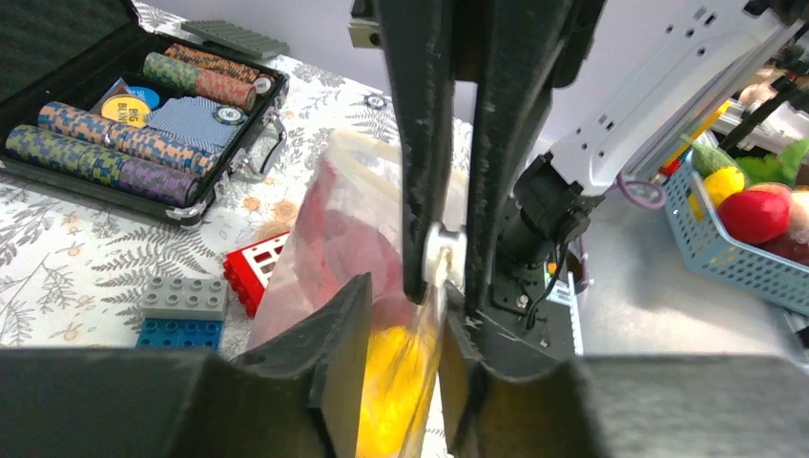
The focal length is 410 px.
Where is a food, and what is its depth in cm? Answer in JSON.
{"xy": [754, 212], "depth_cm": 56.8}
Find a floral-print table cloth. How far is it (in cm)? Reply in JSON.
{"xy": [82, 250], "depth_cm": 39.0}
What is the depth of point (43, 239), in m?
0.39
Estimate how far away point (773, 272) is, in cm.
59.5
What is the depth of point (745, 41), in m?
0.32
